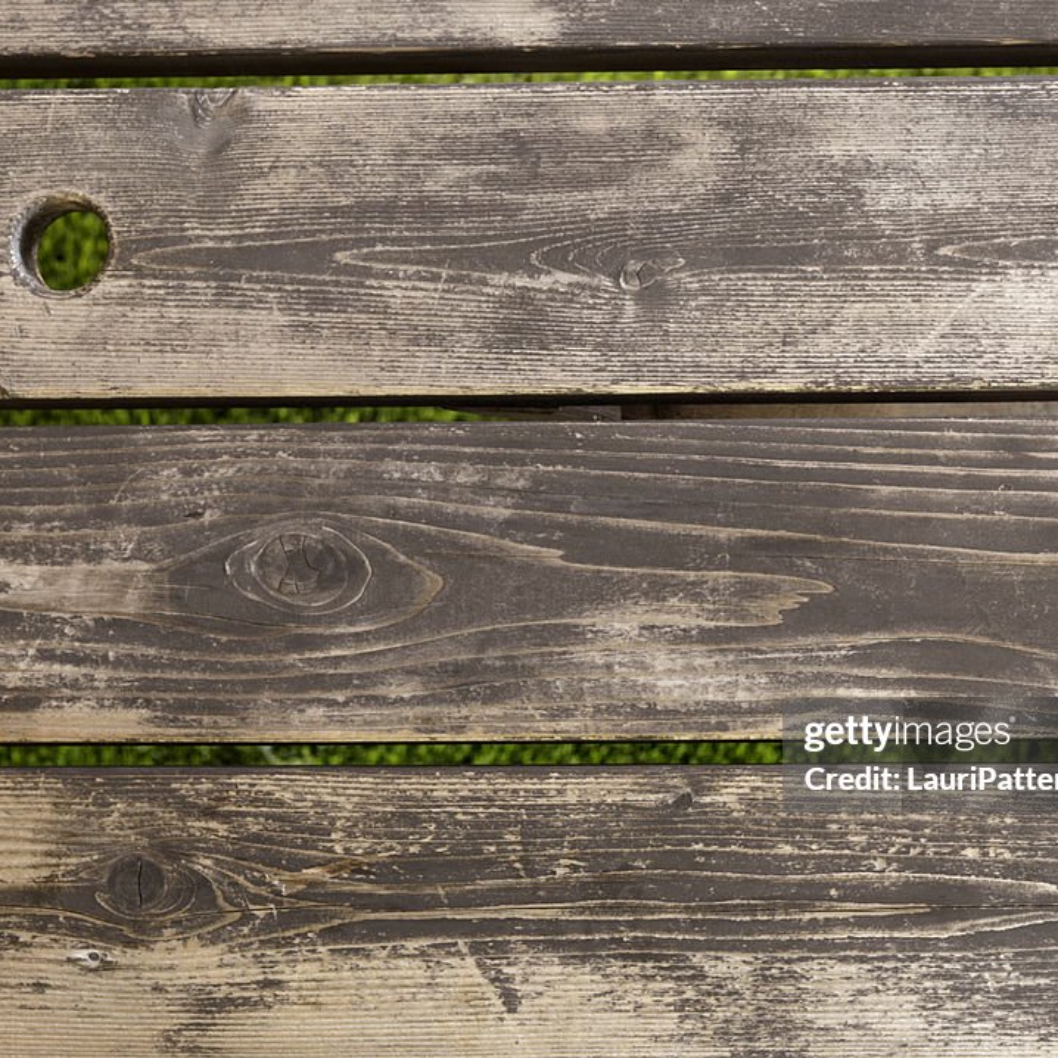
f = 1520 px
Input: The round drilled hole @ (x=64, y=245) is how far from the camera in metres?
Output: 0.676 metres
Input: distance camera the spot at (x=948, y=386)
(Unit: metres)
Output: 0.492 metres
Input: Quick check: how far is the spot at (x=265, y=12) from the round drilled hole @ (x=64, y=245) in metres?
Output: 0.218 metres
Input: Camera distance of the spot at (x=265, y=12) in metres?
Output: 0.508 metres
Input: Camera-to-spot at (x=308, y=380) range in metres?
Output: 0.496 metres
Input: Distance between the spot at (x=787, y=484) and the spot at (x=948, y=386) please
(Unit: metres)
Output: 0.061 metres
Input: Would you say the spot at (x=787, y=484) sits under 0.24 metres away from the camera? True or false?
Output: false
